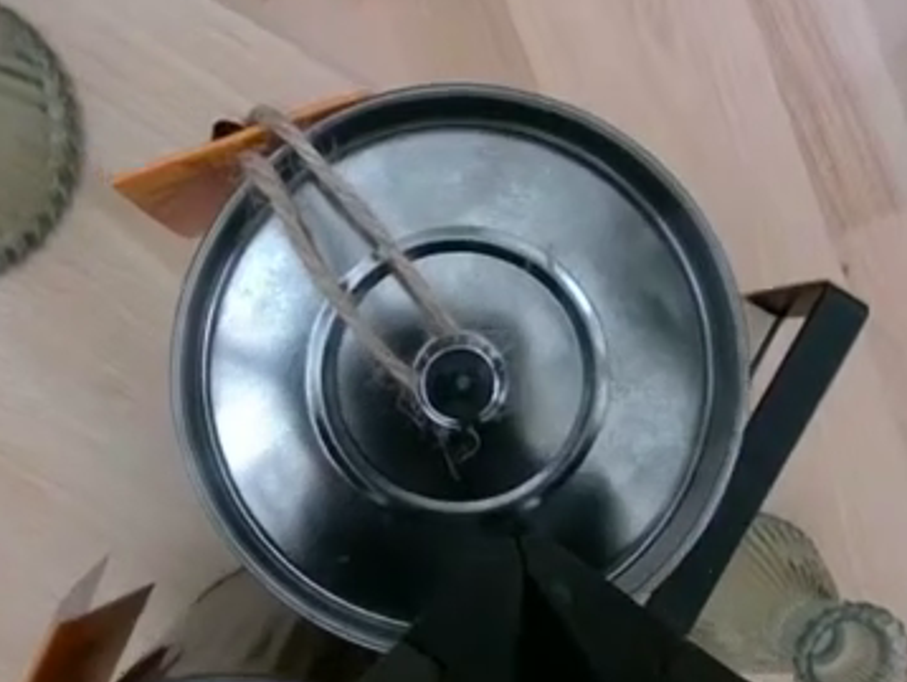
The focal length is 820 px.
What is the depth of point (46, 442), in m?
0.195
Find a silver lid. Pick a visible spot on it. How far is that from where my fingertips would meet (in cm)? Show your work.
Where the fingertips would meet: pixel (511, 573), depth: about 11.0 cm
Silver lid: pixel (353, 480), depth: about 11.4 cm
Forward = object depth - fingertip depth = 11.4 - 11.0 = 0.4 cm
Right of the fingertips: about -2.2 cm
Down from the fingertips: about -1.2 cm
Total distance = sqrt(forward^2 + right^2 + down^2) = sqrt(0.4^2 + (-2.2)^2 + (-1.2)^2) = 2.5 cm
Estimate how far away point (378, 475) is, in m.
0.114
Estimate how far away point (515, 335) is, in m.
0.116
